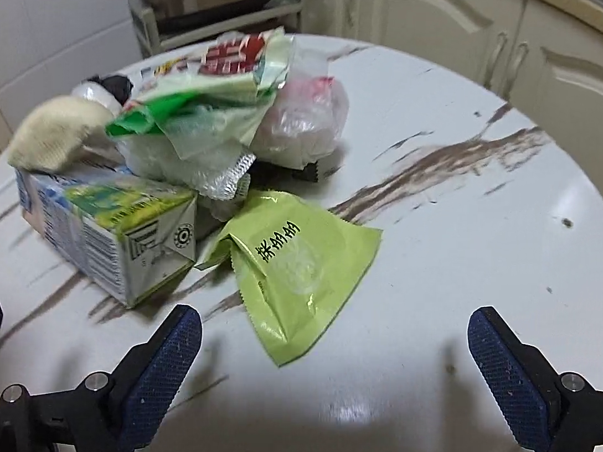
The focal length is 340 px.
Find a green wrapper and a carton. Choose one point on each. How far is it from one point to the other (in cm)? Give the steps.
Green wrapper: at (305, 271), depth ≈ 14.8 cm
Carton: at (114, 235), depth ≈ 10.8 cm
Offset in the image plane ≈ 7.1 cm
Depth offset = 14.8 - 10.8 = 4.0 cm
Straight-line distance = √(offset in the image plane² + depth offset²) = √(7.1² + 4.0²) = 8.1 cm
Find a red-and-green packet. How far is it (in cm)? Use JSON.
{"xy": [225, 76], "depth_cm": 13.3}
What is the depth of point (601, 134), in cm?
44.0
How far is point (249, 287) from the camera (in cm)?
13.8
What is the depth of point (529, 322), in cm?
14.3
